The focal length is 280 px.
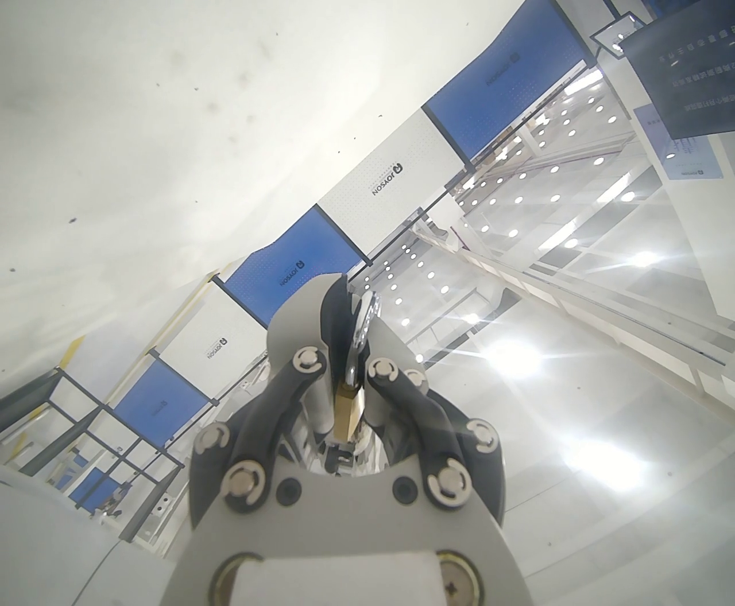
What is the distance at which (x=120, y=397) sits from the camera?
4.38 meters

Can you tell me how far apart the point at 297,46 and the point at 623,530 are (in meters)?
6.92

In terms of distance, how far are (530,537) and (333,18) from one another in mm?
8079

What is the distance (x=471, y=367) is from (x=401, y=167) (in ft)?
18.01

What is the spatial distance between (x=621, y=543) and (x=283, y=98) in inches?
277.08

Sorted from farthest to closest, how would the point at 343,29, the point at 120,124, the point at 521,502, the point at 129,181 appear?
1. the point at 521,502
2. the point at 343,29
3. the point at 129,181
4. the point at 120,124

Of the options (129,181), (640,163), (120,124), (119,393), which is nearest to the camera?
(120,124)

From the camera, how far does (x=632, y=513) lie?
3836 millimetres

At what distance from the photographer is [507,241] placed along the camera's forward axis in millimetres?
6376

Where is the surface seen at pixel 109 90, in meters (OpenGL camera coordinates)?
(-0.072, 0.062, -0.072)

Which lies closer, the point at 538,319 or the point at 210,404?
the point at 210,404

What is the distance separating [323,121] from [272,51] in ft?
0.38

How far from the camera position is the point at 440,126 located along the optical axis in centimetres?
258.5

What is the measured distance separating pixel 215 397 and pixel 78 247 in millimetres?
4872

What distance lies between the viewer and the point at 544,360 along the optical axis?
5.43 metres

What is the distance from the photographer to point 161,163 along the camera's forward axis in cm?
11.6

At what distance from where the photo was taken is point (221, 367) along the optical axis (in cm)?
397.1

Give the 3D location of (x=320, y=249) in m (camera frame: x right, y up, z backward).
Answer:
(-0.404, 0.591, -3.064)

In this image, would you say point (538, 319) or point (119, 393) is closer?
point (119, 393)

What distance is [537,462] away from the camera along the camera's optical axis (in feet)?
17.65

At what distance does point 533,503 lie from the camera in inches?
211.45

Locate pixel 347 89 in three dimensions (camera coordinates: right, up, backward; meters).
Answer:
(-0.007, 0.158, -0.197)

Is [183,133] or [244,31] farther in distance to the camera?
[183,133]
